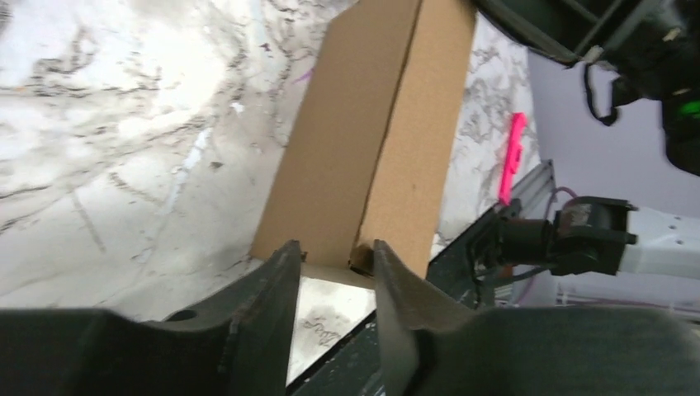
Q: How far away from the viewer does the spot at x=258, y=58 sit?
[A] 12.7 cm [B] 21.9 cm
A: B
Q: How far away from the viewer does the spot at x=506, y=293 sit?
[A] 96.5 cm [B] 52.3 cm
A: B
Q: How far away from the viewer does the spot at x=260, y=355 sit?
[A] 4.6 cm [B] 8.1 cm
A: B
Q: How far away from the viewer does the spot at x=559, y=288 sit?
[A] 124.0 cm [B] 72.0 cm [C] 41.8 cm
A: B
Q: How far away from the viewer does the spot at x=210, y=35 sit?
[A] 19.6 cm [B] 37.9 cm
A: A
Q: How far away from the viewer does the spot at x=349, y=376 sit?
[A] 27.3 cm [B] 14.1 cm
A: A
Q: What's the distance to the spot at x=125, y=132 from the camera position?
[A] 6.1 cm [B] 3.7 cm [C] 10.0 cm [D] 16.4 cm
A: D
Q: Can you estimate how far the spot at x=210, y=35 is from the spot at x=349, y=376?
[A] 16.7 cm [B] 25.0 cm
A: B
